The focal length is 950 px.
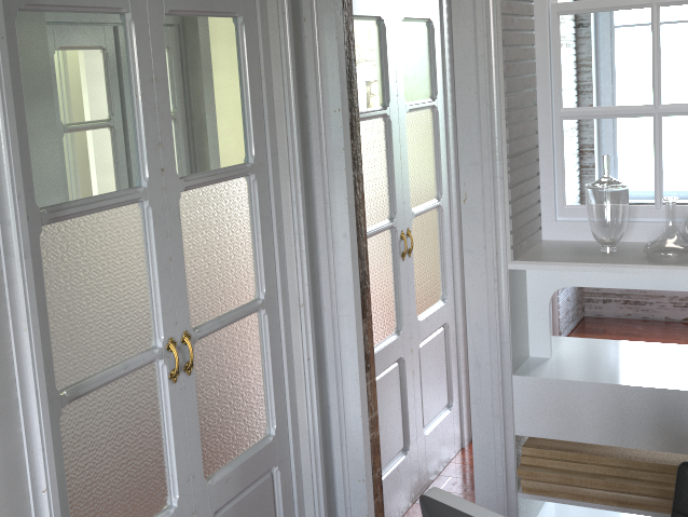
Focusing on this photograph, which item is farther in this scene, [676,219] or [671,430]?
[676,219]

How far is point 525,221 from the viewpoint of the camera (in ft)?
9.60

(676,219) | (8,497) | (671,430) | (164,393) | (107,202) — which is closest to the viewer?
(8,497)

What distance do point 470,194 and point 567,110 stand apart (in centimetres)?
46

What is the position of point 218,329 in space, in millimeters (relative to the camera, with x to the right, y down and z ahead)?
(-354, 199, 2702)

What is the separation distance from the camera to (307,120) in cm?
302

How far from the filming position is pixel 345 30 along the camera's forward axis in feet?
10.1

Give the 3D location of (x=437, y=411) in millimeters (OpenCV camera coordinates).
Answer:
(413, 676, 4271)

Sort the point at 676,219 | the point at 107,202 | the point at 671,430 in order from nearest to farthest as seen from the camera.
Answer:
the point at 107,202 < the point at 671,430 < the point at 676,219

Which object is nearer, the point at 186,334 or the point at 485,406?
the point at 186,334

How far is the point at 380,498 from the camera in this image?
135 inches

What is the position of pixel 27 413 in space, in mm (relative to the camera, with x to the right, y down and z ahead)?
(-649, 317, 1976)

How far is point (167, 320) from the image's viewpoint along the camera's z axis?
8.12 ft

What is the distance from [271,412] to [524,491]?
0.81 m

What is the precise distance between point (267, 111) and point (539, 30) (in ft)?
2.93

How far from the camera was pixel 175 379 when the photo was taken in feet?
8.22

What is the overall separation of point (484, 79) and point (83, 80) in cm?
114

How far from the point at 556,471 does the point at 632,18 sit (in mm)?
1377

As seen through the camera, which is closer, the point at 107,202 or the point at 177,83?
the point at 107,202

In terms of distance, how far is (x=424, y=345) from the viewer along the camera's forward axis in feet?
13.5

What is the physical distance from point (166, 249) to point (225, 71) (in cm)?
58

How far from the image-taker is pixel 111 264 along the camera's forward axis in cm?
229

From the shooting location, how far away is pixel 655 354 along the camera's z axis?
2997 millimetres
